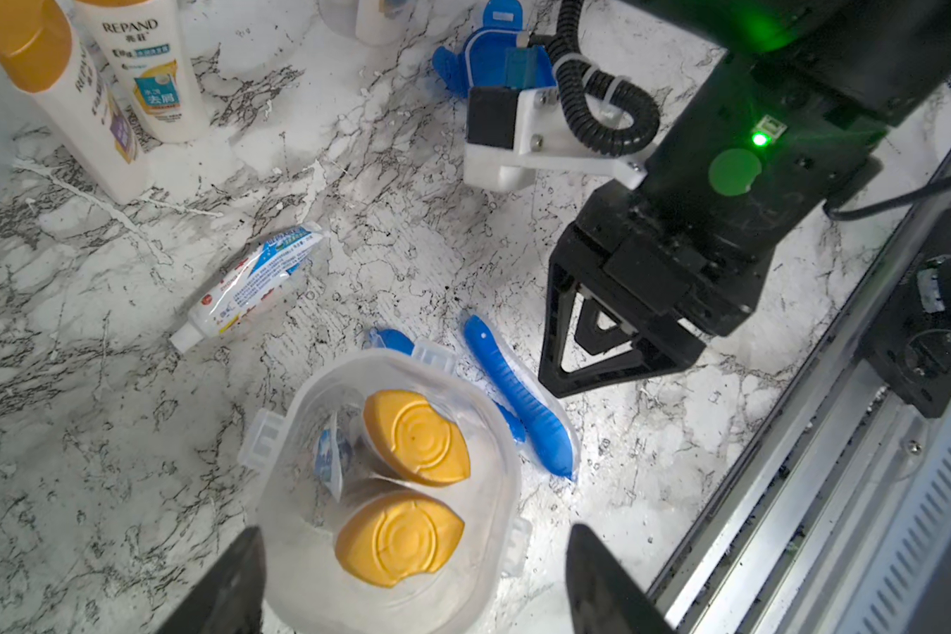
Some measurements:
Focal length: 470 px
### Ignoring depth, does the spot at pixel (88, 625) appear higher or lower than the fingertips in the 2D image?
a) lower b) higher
a

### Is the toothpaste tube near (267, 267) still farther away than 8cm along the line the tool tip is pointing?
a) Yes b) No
a

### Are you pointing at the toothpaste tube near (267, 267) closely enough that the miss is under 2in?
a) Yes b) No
b

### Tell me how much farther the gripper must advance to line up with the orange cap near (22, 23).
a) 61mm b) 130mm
b

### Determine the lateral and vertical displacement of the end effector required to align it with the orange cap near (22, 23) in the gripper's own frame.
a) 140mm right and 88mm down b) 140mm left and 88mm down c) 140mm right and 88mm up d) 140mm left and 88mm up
d

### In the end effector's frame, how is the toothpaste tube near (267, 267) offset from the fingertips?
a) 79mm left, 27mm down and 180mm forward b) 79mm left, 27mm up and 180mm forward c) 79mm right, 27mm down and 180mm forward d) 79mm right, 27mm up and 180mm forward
a

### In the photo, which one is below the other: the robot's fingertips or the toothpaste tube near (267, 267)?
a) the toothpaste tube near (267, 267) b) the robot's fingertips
b

